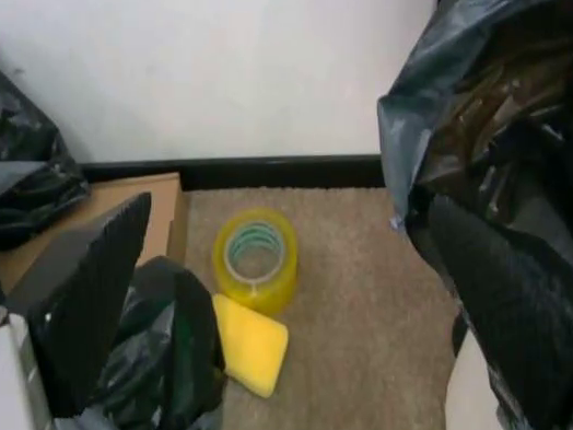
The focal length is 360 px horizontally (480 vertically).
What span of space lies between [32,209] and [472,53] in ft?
1.805

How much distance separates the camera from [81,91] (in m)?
0.501

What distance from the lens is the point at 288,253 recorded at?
0.495 meters

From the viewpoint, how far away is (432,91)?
267 mm

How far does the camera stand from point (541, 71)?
9.95 inches

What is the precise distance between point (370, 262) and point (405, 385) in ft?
0.441

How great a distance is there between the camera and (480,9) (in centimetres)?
23.2

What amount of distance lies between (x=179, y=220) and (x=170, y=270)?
0.172 m

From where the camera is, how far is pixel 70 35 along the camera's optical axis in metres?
0.454

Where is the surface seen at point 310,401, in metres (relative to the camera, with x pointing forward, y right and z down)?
(0.439, 0.028, 0.170)

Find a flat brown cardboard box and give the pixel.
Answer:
(136, 190)

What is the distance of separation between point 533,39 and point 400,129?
0.090 m

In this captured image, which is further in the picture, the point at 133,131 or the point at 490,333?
the point at 133,131

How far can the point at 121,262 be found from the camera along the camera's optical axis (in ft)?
0.330

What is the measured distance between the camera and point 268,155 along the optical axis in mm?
567

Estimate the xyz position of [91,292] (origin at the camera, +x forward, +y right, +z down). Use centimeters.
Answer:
(8.4, -4.9, 1.4)

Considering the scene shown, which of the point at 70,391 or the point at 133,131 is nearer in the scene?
the point at 70,391

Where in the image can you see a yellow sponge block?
[249,345]

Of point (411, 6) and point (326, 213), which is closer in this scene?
point (411, 6)
